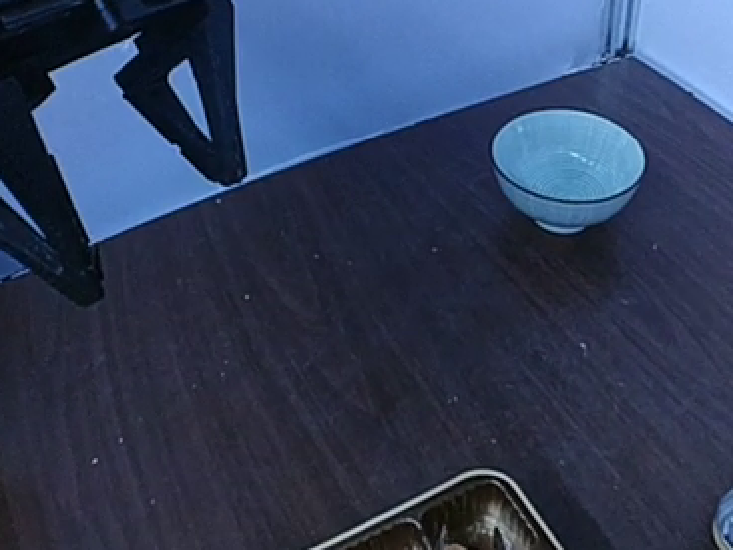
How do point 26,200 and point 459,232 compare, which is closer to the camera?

Point 26,200.

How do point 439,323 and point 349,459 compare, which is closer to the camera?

Point 349,459.

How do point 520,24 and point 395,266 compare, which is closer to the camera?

Point 395,266.

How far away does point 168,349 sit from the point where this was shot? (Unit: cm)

Roughly 44.8 centimetres.

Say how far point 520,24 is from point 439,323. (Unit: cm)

Roughly 35.8 centimetres.

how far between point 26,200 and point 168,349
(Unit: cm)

Roughly 26.9 centimetres.

